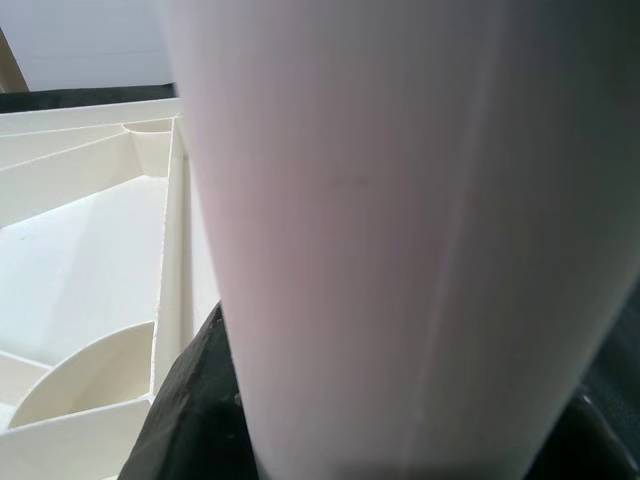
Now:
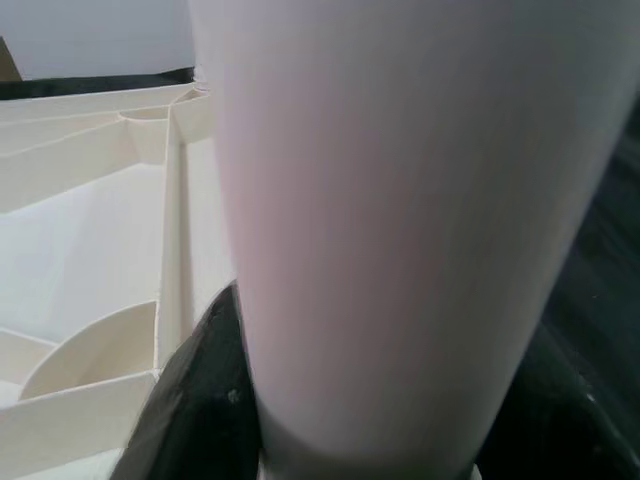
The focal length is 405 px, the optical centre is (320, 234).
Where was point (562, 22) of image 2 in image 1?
out of view
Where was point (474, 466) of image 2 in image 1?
out of view
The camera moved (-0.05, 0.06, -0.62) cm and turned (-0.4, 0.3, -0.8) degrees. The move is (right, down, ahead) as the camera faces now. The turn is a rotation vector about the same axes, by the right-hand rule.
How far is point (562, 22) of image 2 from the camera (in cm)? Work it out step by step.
In image 1: out of view, so can't triangulate
Depth by eye ≈ 3.8 cm
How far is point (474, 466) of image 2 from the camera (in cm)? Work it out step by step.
In image 1: out of view, so can't triangulate
Depth by eye ≈ 6.3 cm
